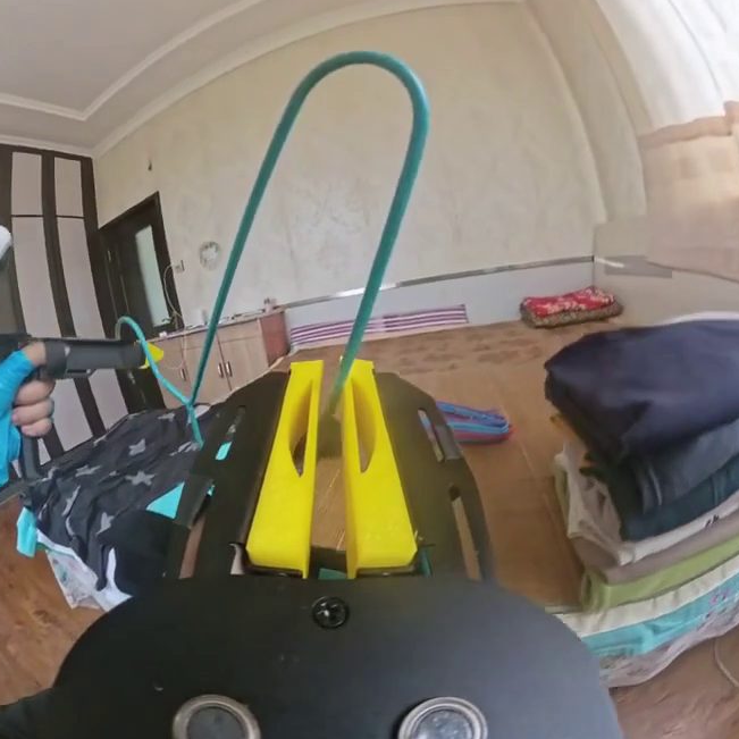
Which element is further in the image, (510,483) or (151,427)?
(151,427)

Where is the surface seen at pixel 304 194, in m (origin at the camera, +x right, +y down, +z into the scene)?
(-0.520, -1.483, 2.416)

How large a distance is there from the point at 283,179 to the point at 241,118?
87.5cm

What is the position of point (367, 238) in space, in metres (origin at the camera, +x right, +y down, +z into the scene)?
(-0.003, -1.052, 2.446)

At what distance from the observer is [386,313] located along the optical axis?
8.452ft

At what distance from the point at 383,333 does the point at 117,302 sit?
3.245 metres

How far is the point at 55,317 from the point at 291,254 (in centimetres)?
272.8

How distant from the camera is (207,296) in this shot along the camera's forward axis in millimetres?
2846

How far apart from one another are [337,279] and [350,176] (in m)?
0.873

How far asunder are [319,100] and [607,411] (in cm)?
306.8

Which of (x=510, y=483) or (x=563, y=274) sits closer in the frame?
(x=510, y=483)

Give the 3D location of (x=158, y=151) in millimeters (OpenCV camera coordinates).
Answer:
(-2249, -2417, 2487)

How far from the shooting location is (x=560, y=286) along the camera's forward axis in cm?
227.3

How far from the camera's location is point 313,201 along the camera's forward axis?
2.419 meters

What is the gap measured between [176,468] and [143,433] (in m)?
0.353

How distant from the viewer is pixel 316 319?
2.698 m

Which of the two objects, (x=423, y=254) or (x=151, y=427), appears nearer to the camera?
(x=151, y=427)

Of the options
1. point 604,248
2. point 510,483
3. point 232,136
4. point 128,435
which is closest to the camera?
point 510,483

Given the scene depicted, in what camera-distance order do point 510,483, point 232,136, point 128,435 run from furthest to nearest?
1. point 232,136
2. point 128,435
3. point 510,483

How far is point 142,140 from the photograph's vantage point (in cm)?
246.4

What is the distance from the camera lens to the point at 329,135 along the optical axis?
2234 mm

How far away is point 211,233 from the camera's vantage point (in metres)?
2.657

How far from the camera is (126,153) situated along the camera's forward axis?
253.0cm
